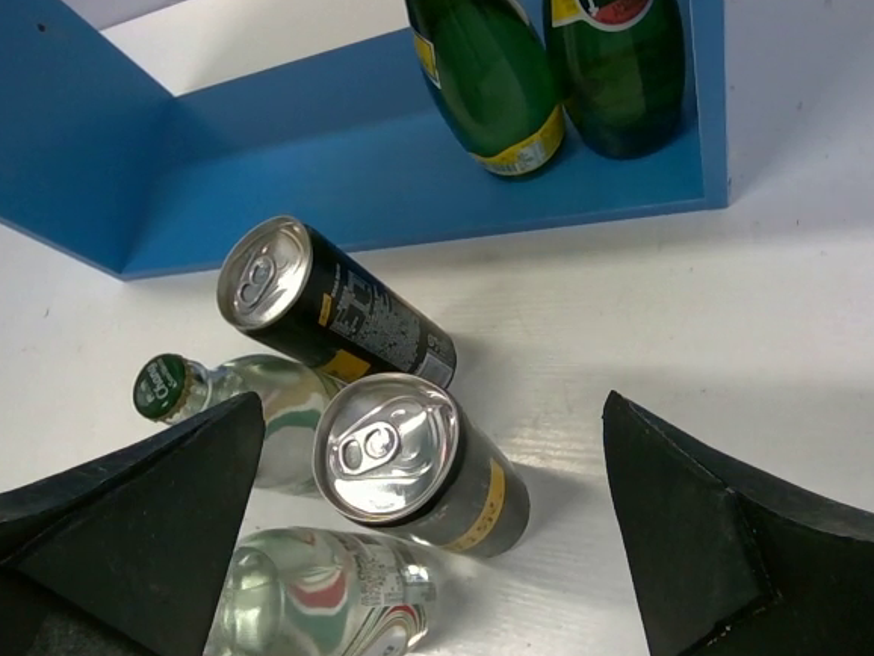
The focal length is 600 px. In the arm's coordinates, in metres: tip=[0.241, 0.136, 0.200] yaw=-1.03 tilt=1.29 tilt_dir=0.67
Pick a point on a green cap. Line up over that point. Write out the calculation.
Green cap: at (164, 381)
Spot straight below the gripper: (601, 497)
Offset right in the picture ≈ -0.131 m
Offset up in the picture ≈ 0.032 m
Picture right, in the arm's axes = (cos(yaw), sin(yaw)) = (cos(-1.03), sin(-1.03)) = (0.515, -0.857)
Picture up, in the arm's axes = (-sin(yaw), cos(yaw)) = (0.857, 0.515)
Move = offset right × picture right + offset up × picture up = -0.131 × (0.515, -0.857) + 0.032 × (0.857, 0.515) = (-0.040, 0.129) m
Target = tip + move = (0.241, 0.136) + (-0.040, 0.129) = (0.201, 0.265) m
Length of the move = √((-0.040)² + 0.129²) = 0.135 m
Lined up already (within 0.02 m)? 0.135 ≥ 0.02, so no
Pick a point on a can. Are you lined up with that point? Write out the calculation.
Can: at (292, 290)
Spot straight below the gripper: (601, 497)
Offset right in the picture ≈ -0.089 m
Offset up in the picture ≈ 0.072 m
Picture right, in the arm's axes = (cos(yaw), sin(yaw)) = (cos(-1.03), sin(-1.03)) = (0.515, -0.857)
Picture up, in the arm's axes = (-sin(yaw), cos(yaw)) = (0.857, 0.515)
Move = offset right × picture right + offset up × picture up = -0.089 × (0.515, -0.857) + 0.072 × (0.857, 0.515) = (0.016, 0.113) m
Target = tip + move = (0.241, 0.136) + (0.016, 0.113) = (0.257, 0.249) m
Length of the move = √(0.016² + 0.113²) = 0.114 m
Lined up (within 0.02 m)? 0.114 ≥ 0.02, so no
